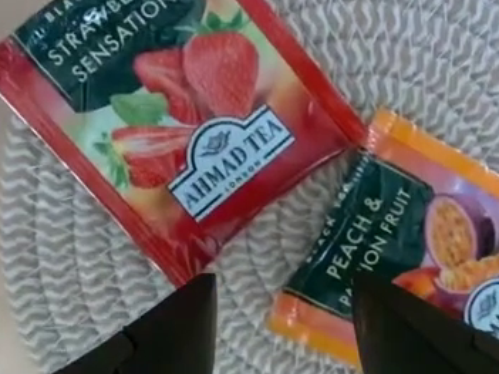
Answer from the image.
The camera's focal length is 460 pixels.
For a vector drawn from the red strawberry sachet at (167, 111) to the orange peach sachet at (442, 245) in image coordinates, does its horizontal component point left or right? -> right
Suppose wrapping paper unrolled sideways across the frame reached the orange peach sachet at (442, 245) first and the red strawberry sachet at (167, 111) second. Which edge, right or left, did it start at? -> right
